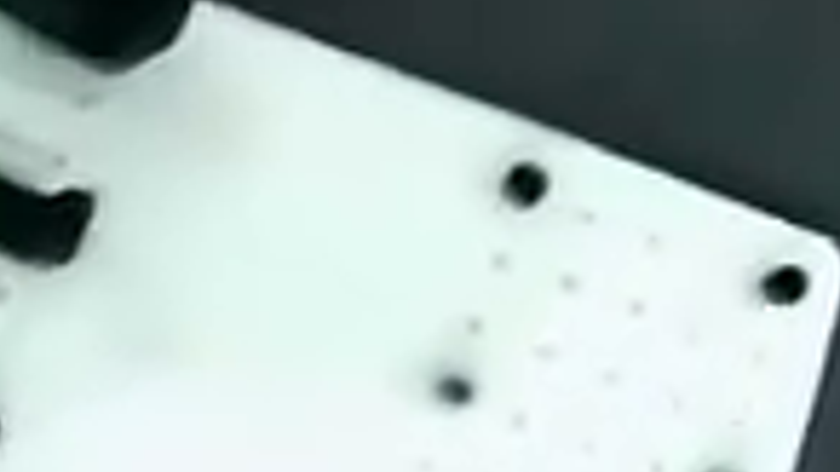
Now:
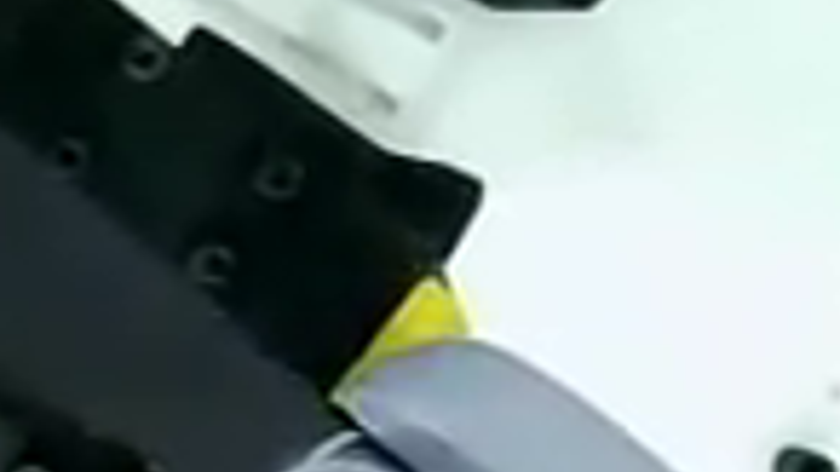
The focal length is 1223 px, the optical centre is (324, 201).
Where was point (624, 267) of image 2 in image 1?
[182, 460]
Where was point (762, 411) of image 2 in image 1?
out of view
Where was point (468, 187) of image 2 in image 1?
out of view
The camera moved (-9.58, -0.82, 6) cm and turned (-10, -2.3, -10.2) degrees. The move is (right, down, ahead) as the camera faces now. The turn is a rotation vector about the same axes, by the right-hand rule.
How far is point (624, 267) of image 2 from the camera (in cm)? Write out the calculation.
Same point in image 1: (182, 460)
Lens distortion: small
Without the rotation = (182, 460) rotated by (10, 2.3, 10.2) degrees = (210, 219)
Disparity in x = 210 - 624 = -414 px
Pixels from centre = 210 - 324 = -114 px
Depth = (focal length * move right - pixels from centre * move ahead) / disparity = (1223 * (-9.58) - (-114) * 6) / (-414) = (-11716.34 - (-684)) / (-414) = -11032.34 / (-414) = 26.6 cm
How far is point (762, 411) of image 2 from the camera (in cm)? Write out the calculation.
Same point in image 1: out of view, so can't triangulate
Estimated depth ~ 25.9 cm
